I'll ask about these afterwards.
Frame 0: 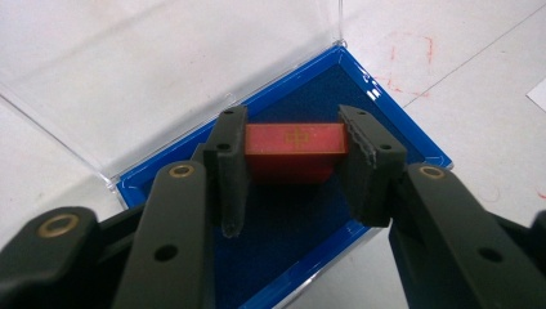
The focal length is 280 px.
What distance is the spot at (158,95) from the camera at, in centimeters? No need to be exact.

Roughly 16 centimeters from the viewpoint.

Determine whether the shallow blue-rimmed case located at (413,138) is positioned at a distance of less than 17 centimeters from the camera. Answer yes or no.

Yes

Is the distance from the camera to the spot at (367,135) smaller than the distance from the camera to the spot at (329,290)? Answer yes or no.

Yes

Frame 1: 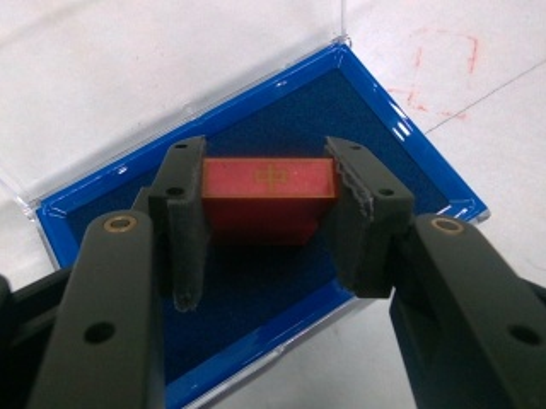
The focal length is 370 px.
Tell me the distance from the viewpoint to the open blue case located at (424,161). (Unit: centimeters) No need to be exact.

Its depth is about 13 centimeters.

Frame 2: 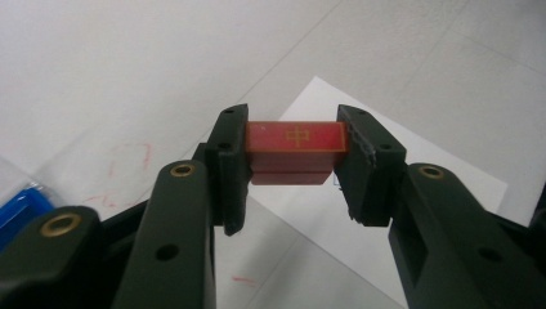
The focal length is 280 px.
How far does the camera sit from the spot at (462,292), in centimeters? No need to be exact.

Around 5 centimeters.

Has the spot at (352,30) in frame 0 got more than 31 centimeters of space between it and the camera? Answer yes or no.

No

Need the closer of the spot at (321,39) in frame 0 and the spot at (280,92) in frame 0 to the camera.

The spot at (280,92) in frame 0, by the look of it.

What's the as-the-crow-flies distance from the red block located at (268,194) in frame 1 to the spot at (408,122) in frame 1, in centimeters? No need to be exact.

Looks like 7 centimeters.

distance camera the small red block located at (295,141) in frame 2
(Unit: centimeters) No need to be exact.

It's about 10 centimeters away.

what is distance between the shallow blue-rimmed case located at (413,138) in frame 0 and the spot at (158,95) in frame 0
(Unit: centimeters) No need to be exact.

It's about 14 centimeters.

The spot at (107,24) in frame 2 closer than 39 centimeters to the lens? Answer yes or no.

Yes

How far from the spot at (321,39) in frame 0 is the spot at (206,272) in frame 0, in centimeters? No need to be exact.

About 16 centimeters, straight-line.

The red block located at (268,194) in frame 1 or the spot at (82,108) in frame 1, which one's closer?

It looks like the red block located at (268,194) in frame 1 is nearer.

